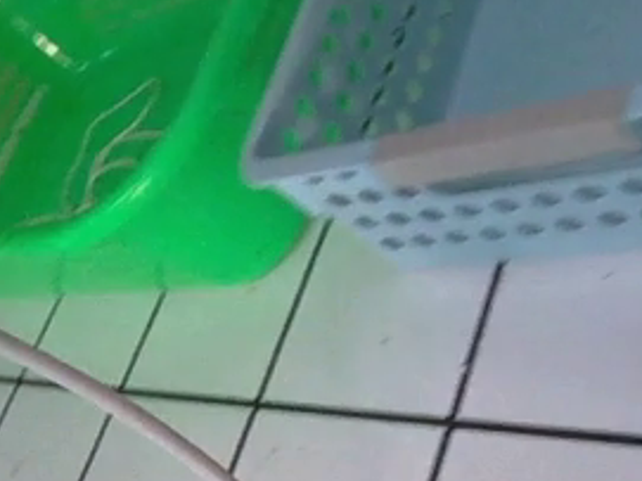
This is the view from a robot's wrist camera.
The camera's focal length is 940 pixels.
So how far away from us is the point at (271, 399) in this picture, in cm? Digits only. 38.0
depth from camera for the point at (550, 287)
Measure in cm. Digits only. 31.9
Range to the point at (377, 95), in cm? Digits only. 37.7
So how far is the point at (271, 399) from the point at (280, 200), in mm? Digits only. 86
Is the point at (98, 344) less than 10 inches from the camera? No
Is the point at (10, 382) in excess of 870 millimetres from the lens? No
